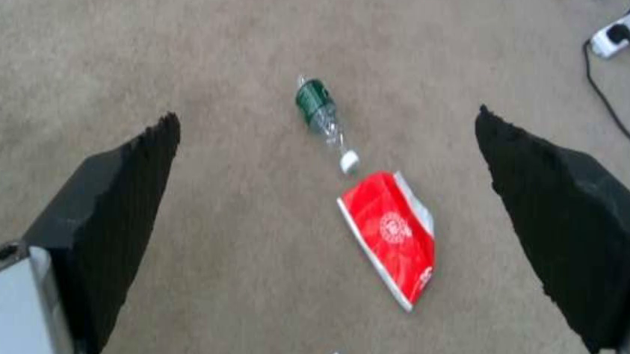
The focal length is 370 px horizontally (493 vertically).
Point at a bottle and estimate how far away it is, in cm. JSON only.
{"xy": [313, 99], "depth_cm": 66.4}
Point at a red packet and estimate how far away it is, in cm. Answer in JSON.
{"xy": [390, 222], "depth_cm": 56.2}
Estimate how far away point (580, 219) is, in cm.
8.2
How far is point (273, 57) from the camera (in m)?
0.82
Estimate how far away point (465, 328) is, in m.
0.52
